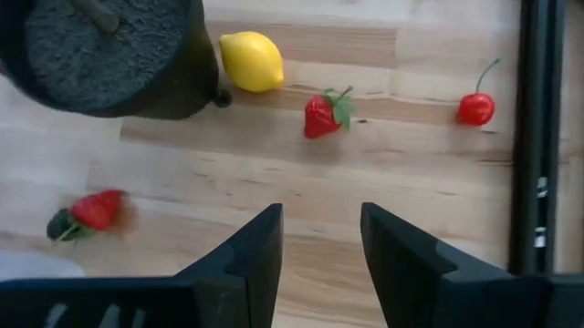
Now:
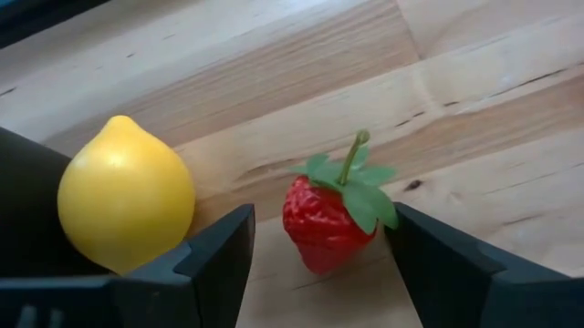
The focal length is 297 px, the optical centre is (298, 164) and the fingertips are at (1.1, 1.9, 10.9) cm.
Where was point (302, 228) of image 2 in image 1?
[312, 113]
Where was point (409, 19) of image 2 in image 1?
[397, 47]
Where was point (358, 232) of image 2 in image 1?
[333, 123]
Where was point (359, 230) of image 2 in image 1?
[334, 123]
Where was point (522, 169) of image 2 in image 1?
[407, 132]
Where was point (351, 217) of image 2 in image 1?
[333, 117]
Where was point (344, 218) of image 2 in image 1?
[330, 116]
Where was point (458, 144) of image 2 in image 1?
[387, 112]
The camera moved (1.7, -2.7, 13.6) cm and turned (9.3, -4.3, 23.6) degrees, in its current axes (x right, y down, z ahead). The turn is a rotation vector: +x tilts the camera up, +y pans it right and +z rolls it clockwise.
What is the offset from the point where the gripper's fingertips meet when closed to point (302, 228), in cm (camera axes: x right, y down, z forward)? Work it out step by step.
Match in image 1: (312, 113)
Lens distortion: small
With the camera's turn undone = (312, 113) rotated by (-9.3, 4.3, -23.6) degrees = (322, 154)
Shift in y = 154 - 228 = -74 px
Pixels from centre = 154 - 164 = -10 px
Depth = (focal length * move down - pixels from centre * move ahead) / shift = (297 * (-2.7) - (-10) * 13.6) / (-74) = (-801.9 - (-136)) / (-74) = -665.9 / (-74) = 9.0 cm
Right of the camera = (x - centre x) * depth / focal length = (302 - 298) * 9.0 / 297 = 0.1 cm
Down from the camera = (y - centre y) * depth / focal length = (228 - 164) * 9.0 / 297 = 1.9 cm
From the fingertips = (right, down, depth) - fingertips = (0.1, 1.9, 9.0) - (1.1, 1.9, 10.9) = (-1.0, 0.0, -1.9) cm
Is that point where the fingertips would close? yes
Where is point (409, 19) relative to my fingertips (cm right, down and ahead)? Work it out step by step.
Match in image 1: (397, 47)
Lens distortion: small
With the camera's turn undone = (397, 47) rotated by (-9.3, 4.3, -23.6) degrees = (371, 64)
Shift in y = 64 - 19 = 45 px
Pixels from centre = 64 - 164 = -100 px
Depth = (focal length * move down - pixels from centre * move ahead) / shift = (297 * (-2.7) - (-100) * 13.6) / 45 = (-801.9 - (-1360)) / 45 = 558.1 / 45 = 12.4 cm
Right of the camera = (x - centre x) * depth / focal length = (409 - 298) * 12.4 / 297 = 4.6 cm
Down from the camera = (y - centre y) * depth / focal length = (19 - 164) * 12.4 / 297 = -6.1 cm
From the fingertips = (right, down, depth) - fingertips = (4.6, -6.1, 12.4) - (1.1, 1.9, 10.9) = (3.5, -8.0, 1.5) cm
Is that point where the fingertips would close? no
